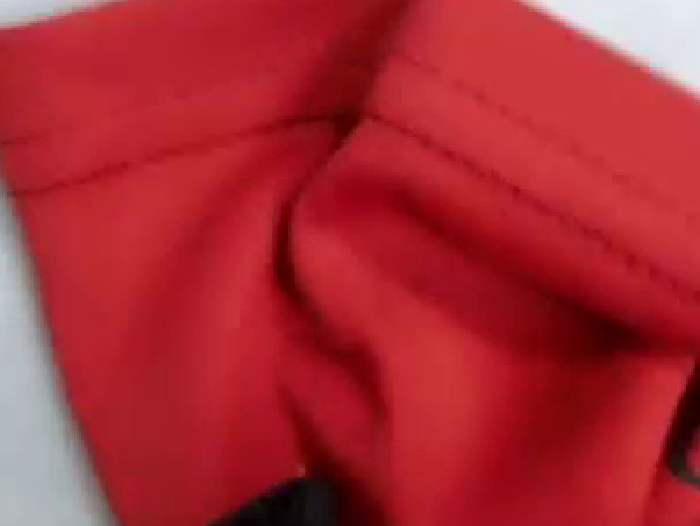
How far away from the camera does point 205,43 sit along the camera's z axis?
0.138m

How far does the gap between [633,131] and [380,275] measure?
0.116 ft

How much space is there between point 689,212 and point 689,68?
0.024 metres

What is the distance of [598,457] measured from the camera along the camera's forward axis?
12.1cm

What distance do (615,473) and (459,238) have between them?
0.112 ft

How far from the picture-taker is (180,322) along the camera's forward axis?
13.5 cm

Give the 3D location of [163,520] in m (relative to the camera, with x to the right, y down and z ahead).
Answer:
(-0.024, 0.033, 0.134)

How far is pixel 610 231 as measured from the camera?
0.404 ft

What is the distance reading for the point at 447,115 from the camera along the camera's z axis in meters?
0.126

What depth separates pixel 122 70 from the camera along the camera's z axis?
0.138 m

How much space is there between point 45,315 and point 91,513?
0.089ft

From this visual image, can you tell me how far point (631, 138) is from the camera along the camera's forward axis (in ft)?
0.416

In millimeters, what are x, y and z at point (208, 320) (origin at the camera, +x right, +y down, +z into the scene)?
(-18, 7, 134)

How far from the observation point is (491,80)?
0.128 m

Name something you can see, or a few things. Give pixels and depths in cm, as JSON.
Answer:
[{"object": "red shirt", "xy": [577, 340], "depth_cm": 12.9}]
